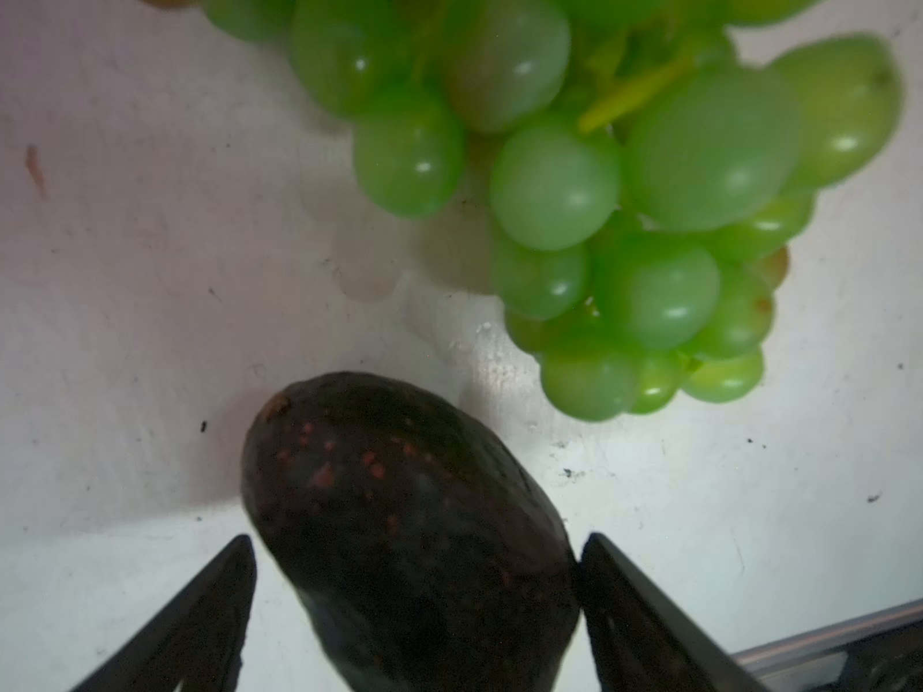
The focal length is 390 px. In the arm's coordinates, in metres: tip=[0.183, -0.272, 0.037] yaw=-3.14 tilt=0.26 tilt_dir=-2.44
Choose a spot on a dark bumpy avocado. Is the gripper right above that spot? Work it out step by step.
Dark bumpy avocado: at (412, 531)
Going straight down, the gripper lands at: (411, 563)
Gap right in the picture ≈ -0.004 m
Gap up in the picture ≈ 0.029 m
Picture right, in the arm's axes = (cos(yaw), sin(yaw)) = (cos(-3.14), sin(-3.14)) = (-1.000, -0.002)
Picture up, in the arm's axes = (-sin(yaw), cos(yaw)) = (0.002, -1.000)
Move = gap right * picture right + gap up * picture up = -0.004 * (-1.000, -0.002) + 0.029 * (0.002, -1.000) = (0.004, -0.029) m
Target = tip + move = (0.183, -0.272) + (0.004, -0.029) = (0.187, -0.301) m
Length of the move = sqrt(0.004^2 + (-0.029)^2) = 0.029 m
Lined up (within 0.02 m)? 0.029 >= 0.02, so no
